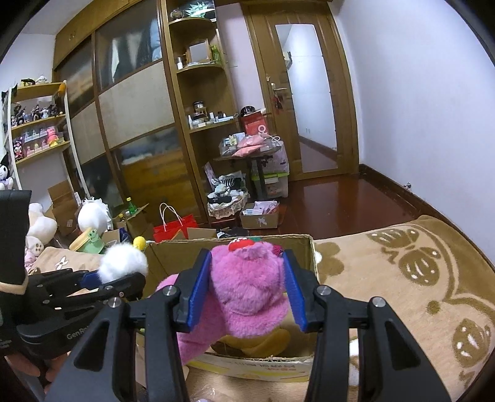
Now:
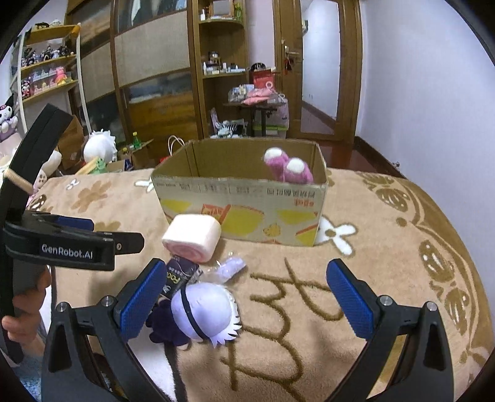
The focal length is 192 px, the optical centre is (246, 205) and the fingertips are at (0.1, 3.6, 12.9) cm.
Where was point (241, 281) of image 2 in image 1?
out of view
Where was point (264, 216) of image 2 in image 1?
[230, 370]
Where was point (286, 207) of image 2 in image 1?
[256, 369]
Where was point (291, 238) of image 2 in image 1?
[276, 380]
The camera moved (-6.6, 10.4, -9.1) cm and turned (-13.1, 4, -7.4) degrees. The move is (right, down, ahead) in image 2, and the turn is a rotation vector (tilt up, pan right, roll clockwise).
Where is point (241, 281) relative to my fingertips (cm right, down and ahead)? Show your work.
Match in image 1: out of view, so can't triangulate
Depth by eye ≈ 23.6 cm
Right of the camera ≈ -0.7 cm
Down from the camera ≈ 9.9 cm
Offset = (right, down, depth) - fingertips = (-0.7, 9.9, 23.6) - (0.1, 3.6, 12.9) = (-0.8, 6.3, 10.7) cm
Is that point where the fingertips would close? no
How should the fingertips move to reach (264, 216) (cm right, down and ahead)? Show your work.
Match in image 1: (230, 370)
Lens distortion: too large to triangulate
Depth by eye ≈ 25.1 cm
Right of the camera = (x - centre x) · depth / focal length = (264 - 246) · 25.1 / 192 = 2.4 cm
Down from the camera = (y - centre y) · depth / focal length = (216 - 205) · 25.1 / 192 = 1.4 cm
Offset = (right, down, depth) - fingertips = (2.4, 1.4, 25.1) - (0.1, 3.6, 12.9) = (2.3, -2.2, 12.2) cm
Is that point where the fingertips would close? no
